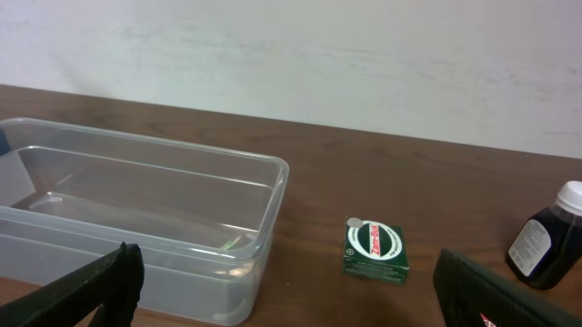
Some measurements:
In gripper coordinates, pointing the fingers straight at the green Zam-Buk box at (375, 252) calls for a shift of 0.085 metres to the right and 0.132 metres down.
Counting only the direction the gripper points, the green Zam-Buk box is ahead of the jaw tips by 0.157 metres.
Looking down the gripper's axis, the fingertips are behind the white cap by 0.158 metres.
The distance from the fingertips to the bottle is 0.316 metres.
